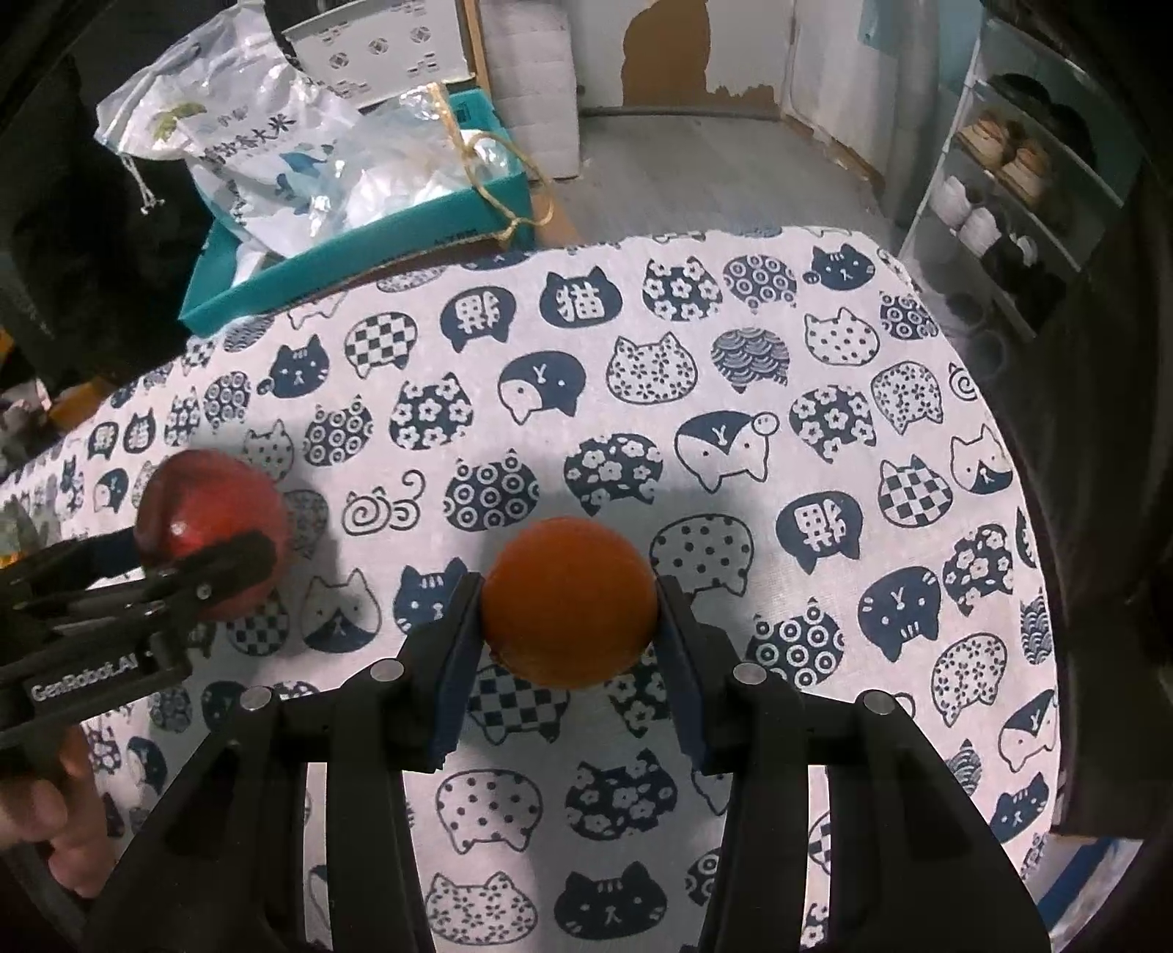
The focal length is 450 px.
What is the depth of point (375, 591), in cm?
17.7
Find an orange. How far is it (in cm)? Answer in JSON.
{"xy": [568, 597], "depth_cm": 9.8}
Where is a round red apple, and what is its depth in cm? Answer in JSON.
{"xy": [205, 498], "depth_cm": 12.1}
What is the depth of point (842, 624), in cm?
14.8
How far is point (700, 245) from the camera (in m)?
0.213
